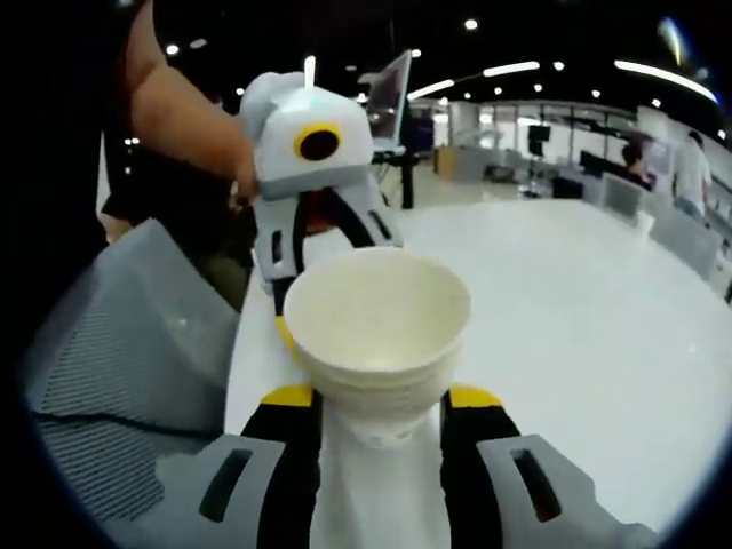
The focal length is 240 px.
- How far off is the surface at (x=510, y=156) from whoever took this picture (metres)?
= 4.24
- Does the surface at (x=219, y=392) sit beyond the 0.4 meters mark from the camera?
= No
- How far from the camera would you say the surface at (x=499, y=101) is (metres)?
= 3.93
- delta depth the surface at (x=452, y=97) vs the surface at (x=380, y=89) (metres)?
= 3.89
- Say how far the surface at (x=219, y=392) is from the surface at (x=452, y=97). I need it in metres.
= 6.45
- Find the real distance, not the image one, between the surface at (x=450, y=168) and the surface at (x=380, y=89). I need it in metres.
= 4.76
